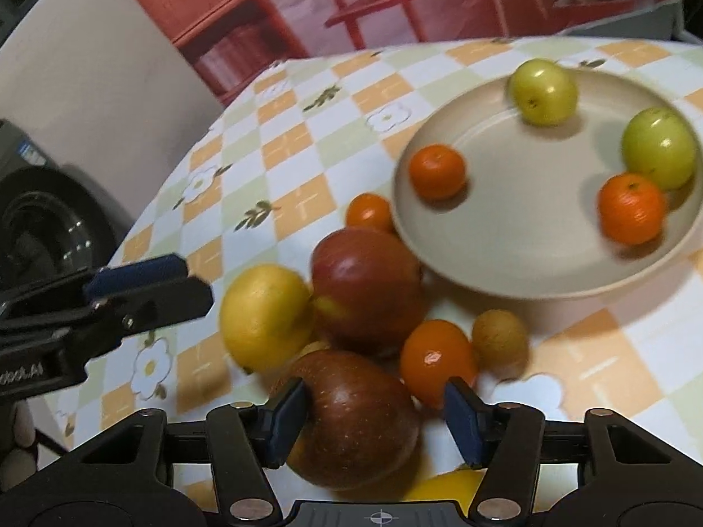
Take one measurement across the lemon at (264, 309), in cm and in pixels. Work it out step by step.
Real size ~ 5.9 cm
Edge pixels: (259, 264), (272, 368)
Size in the image = sqrt((272 - 259)**2 + (368 - 264)**2) = 105 px
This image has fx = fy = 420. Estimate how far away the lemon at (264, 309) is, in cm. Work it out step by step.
Distance from the camera = focal length * real size / size in the image = 420 * 5.9 / 105 = 23.6 cm
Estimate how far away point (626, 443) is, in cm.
7.3
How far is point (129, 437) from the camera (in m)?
0.075
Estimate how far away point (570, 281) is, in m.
0.197
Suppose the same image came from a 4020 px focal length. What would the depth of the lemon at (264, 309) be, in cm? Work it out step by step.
Distance from the camera = focal length * real size / size in the image = 4020 * 5.9 / 105 = 225.9 cm
